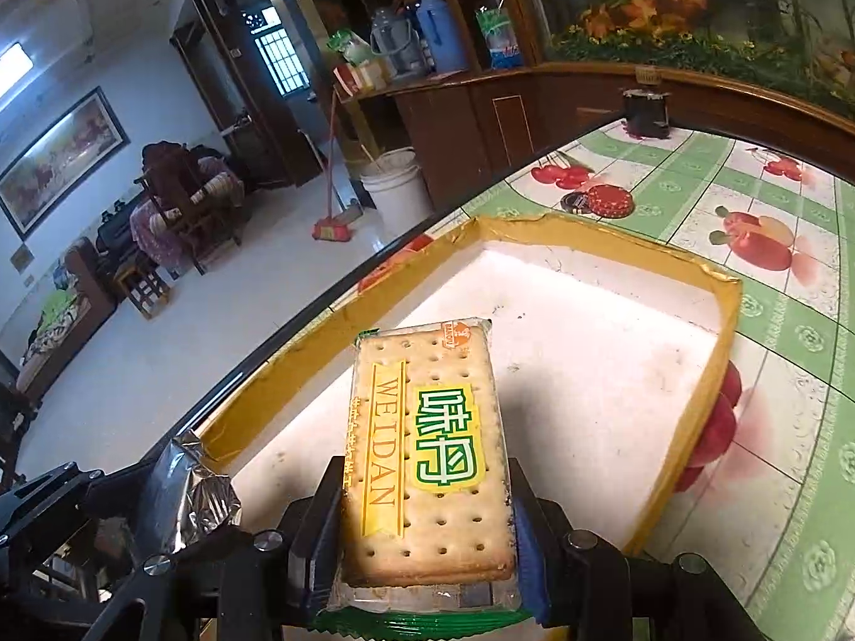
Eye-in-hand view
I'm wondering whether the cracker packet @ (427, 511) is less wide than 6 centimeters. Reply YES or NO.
YES
